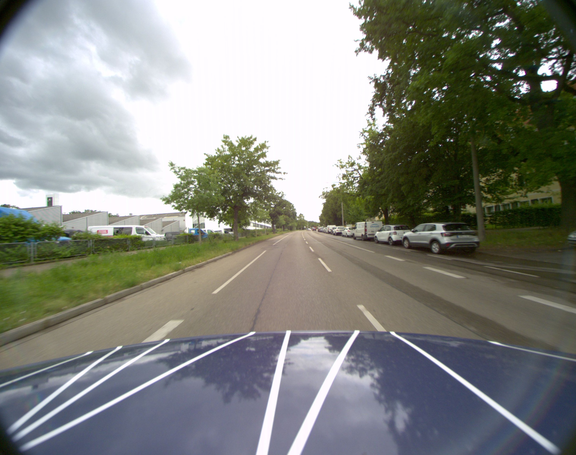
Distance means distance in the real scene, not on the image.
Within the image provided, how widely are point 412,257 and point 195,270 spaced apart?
10.4 metres

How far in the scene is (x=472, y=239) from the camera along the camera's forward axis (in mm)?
9272

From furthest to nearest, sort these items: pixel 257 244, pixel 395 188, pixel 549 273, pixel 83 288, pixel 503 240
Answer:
pixel 257 244, pixel 395 188, pixel 503 240, pixel 549 273, pixel 83 288

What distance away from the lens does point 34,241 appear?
946 cm

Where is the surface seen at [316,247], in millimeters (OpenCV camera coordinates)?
(2283, 1510, 16952)

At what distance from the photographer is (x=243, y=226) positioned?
4759cm

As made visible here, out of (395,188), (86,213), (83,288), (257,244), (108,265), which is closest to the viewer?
(83,288)

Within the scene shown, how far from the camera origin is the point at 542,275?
20.3ft

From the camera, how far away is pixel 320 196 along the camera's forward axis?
77681 mm

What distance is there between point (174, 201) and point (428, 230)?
47.4 ft

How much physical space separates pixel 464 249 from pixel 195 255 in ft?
42.0

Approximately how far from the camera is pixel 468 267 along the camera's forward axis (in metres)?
7.72

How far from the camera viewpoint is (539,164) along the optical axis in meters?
9.39

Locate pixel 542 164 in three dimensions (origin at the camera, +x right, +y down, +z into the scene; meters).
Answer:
(11.76, -3.05, 9.39)

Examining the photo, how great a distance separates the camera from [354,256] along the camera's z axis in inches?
453

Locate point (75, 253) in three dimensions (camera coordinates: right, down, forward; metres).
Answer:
(-11.06, 1.21, 10.45)

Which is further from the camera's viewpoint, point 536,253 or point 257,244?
point 257,244

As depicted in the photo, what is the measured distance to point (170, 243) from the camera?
18.7 meters

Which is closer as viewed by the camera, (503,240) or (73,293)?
(73,293)

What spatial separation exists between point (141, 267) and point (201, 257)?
3.01 metres

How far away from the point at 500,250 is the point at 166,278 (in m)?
14.7

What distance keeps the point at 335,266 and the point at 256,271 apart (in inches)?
135

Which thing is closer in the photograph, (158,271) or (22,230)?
(158,271)
